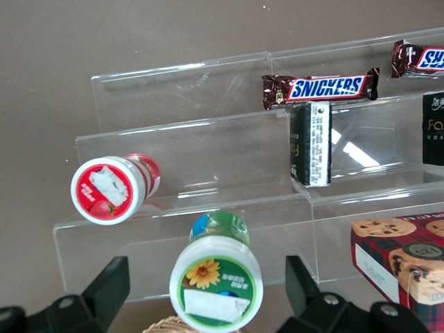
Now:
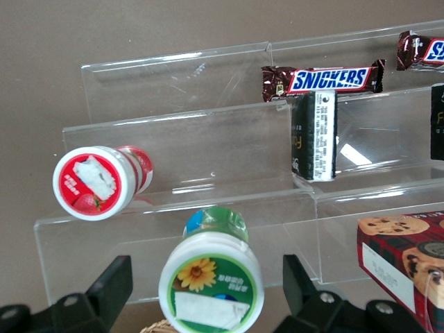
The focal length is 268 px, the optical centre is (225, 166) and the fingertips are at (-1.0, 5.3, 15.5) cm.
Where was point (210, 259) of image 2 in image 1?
[214, 260]
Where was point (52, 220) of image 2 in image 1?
[69, 224]
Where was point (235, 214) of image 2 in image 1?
[237, 218]
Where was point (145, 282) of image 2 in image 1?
[154, 280]
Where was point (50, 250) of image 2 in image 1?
[67, 251]
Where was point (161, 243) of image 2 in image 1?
[169, 244]
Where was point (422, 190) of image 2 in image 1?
[412, 194]
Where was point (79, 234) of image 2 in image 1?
[94, 236]
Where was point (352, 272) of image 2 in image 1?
[347, 270]
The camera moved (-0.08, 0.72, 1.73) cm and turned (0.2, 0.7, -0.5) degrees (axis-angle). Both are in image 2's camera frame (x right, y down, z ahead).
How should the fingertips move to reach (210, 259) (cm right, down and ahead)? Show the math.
In image 1: (214, 260)
Lens distortion: small
Without the rotation = (214, 260) rotated by (-0.2, -0.7, 0.5) degrees = (210, 261)
Disparity in y = 261 − 259 = 2 px, too small to triangulate
Depth ≈ 13.2 cm
Right of the camera = (x − centre x) × depth ÷ focal length = (210 − 225) × 13.2 ÷ 268 = -0.7 cm
Down from the camera = (y − centre y) × depth ÷ focal length = (259 − 166) × 13.2 ÷ 268 = 4.6 cm
From the fingertips = (right, down, depth) − fingertips = (-0.7, 4.6, 13.2) − (-1.0, 5.3, 15.5) = (0.3, -0.7, -2.3) cm
Between the fingers? maybe
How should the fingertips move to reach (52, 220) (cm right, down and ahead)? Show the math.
In image 1: (69, 224)
Lens distortion: small
Without the rotation = (69, 224) rotated by (-0.2, -0.7, 0.5) degrees = (64, 224)
Disparity in x = 64 − 52 = 12 px
Pixels from centre = 64 − 225 = -161 px
Depth = (focal length × move right − pixels from centre × move ahead) ÷ disparity = (268 × (-0.08) − (-161) × 1.73) ÷ 12 = (-21.44 − (-278.53)) ÷ 12 = 257.09 ÷ 12 = 21.4 cm
Right of the camera = (x − centre x) × depth ÷ focal length = (52 − 225) × 21.4 ÷ 268 = -13.8 cm
Down from the camera = (y − centre y) × depth ÷ focal length = (220 − 166) × 21.4 ÷ 268 = 4.3 cm
From the fingertips = (right, down, depth) − fingertips = (-13.8, 4.3, 21.4) − (-1.0, 5.3, 15.5) = (-12.8, -1.0, 5.9) cm
Between the fingers? no
